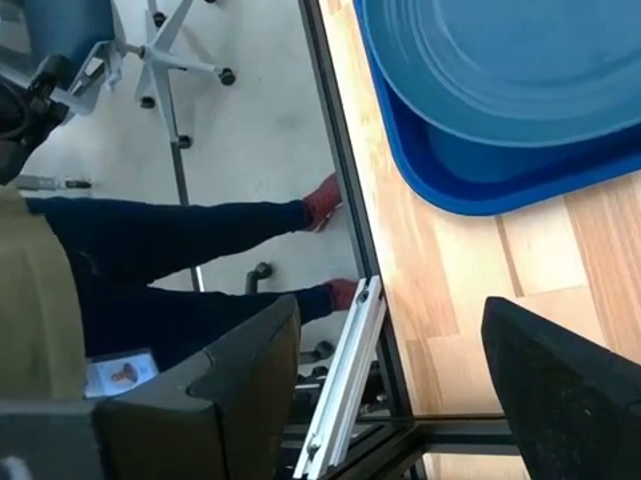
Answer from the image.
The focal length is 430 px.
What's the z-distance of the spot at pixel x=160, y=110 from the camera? 88 inches
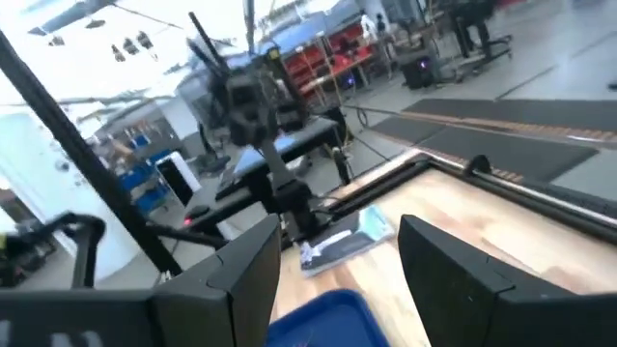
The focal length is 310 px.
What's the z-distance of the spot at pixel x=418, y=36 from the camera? 197 inches
